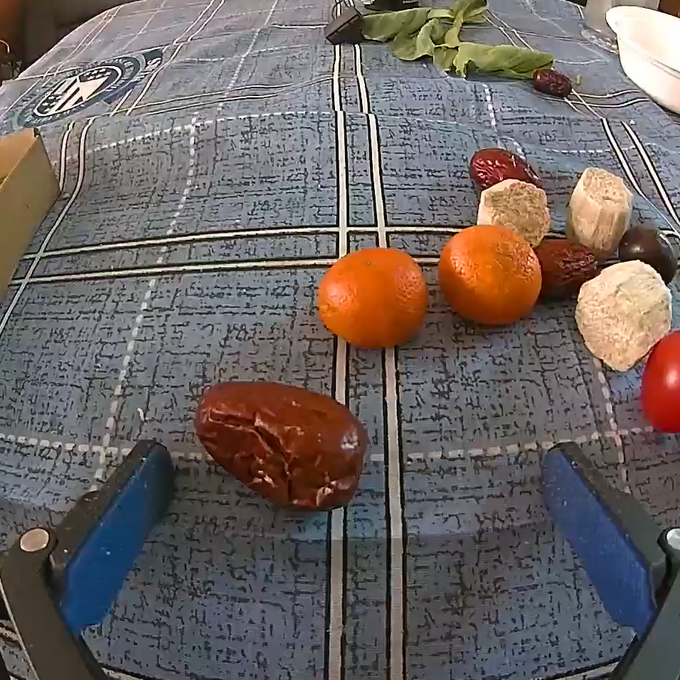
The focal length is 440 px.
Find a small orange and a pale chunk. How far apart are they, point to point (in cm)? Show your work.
Small orange: pixel (489, 270), depth ≈ 12.6 cm
Pale chunk: pixel (623, 315), depth ≈ 11.3 cm
Gap in the image plane ≈ 4.2 cm
Depth gap = 12.6 − 11.3 = 1.3 cm
Distance = √(gap in the image plane² + depth gap²) = √(4.2² + 1.3²) = 4.4 cm
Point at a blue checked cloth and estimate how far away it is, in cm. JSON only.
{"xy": [224, 151], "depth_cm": 18.7}
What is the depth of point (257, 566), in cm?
9.5
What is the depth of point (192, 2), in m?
0.420
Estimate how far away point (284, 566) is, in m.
0.095
